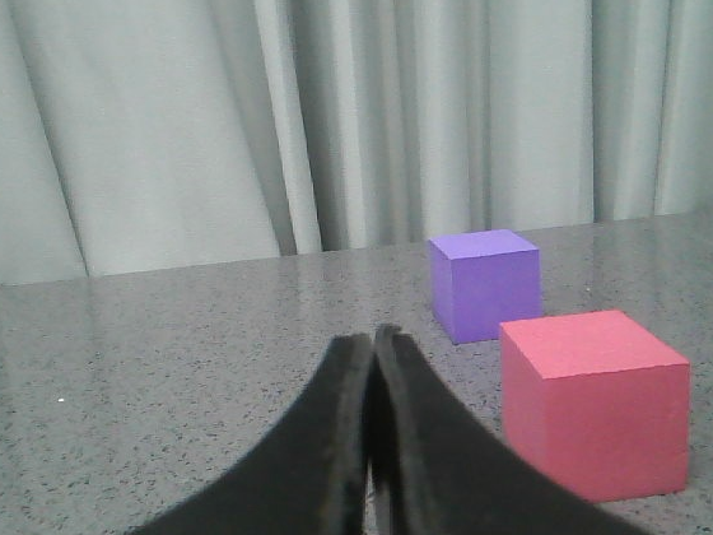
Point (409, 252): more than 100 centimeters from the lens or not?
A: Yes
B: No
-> B
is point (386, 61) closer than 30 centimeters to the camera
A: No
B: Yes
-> A
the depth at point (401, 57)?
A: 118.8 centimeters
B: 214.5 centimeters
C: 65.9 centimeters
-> C
